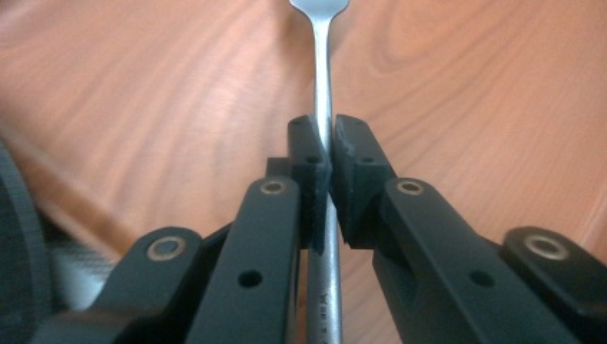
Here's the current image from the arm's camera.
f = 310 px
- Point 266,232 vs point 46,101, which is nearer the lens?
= point 266,232
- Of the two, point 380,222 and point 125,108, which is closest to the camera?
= point 380,222
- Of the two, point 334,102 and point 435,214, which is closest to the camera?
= point 435,214
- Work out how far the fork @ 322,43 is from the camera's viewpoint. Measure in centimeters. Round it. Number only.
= 12
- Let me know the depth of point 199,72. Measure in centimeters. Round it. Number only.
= 12
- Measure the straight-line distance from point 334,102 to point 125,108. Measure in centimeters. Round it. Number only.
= 8
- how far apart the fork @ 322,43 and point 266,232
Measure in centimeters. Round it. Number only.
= 8
